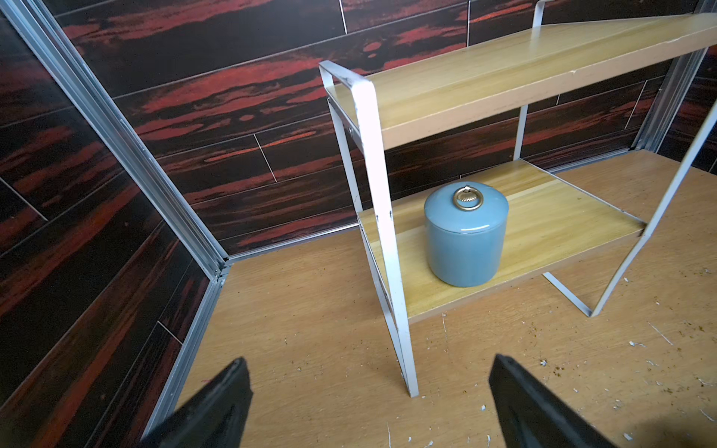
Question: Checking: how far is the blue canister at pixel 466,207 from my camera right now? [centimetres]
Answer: Maybe 21.2 cm.

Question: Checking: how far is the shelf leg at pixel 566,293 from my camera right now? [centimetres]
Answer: Maybe 40.0 cm.

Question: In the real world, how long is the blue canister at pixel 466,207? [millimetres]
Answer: Roughly 96 mm.

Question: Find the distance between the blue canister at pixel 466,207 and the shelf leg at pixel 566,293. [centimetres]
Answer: I'd say 32.0 cm.

